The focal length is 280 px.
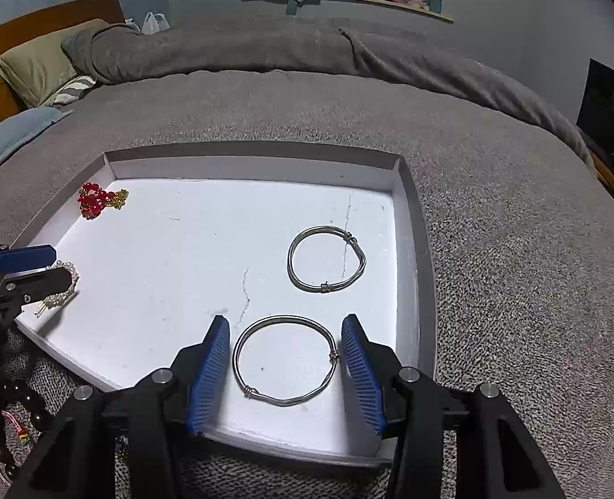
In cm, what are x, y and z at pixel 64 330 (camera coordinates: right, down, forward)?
(-15.8, 5.3, 12.6)

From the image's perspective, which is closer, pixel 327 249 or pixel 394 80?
pixel 327 249

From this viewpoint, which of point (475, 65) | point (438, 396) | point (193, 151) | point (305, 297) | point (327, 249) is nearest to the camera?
point (438, 396)

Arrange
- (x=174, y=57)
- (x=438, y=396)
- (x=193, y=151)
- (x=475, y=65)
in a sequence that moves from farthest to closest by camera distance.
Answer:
(x=174, y=57), (x=475, y=65), (x=193, y=151), (x=438, y=396)

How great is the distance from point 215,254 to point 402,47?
70.3 centimetres

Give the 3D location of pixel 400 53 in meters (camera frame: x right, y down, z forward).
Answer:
(0.241, -0.482, 0.536)

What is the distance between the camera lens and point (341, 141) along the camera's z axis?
30.4cm

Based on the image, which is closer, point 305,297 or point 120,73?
point 305,297

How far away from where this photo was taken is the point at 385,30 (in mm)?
885

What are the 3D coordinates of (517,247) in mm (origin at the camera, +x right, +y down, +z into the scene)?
(175, -2, 183)

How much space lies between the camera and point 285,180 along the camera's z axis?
0.727ft

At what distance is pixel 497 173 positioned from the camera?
10.94 inches

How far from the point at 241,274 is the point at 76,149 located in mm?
435

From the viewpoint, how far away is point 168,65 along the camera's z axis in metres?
0.635

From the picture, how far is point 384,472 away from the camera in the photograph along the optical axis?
0.278 feet

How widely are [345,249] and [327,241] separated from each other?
0.013 metres

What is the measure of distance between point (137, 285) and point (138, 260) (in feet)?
0.079

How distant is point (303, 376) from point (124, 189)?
24.8 cm

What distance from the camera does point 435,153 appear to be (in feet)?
0.969

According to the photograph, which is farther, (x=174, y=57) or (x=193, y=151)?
(x=174, y=57)

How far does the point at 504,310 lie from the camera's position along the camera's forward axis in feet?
0.465

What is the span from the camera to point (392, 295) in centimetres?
15.1

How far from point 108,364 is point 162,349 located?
3.7 cm
